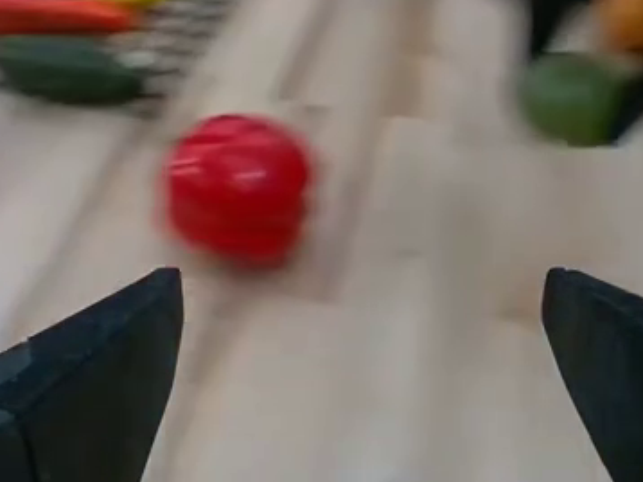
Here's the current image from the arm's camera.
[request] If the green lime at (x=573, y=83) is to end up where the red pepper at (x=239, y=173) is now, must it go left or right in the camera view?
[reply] left
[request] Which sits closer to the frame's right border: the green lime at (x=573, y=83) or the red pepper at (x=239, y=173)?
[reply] the green lime
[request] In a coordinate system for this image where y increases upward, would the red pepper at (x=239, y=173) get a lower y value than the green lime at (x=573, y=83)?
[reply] yes
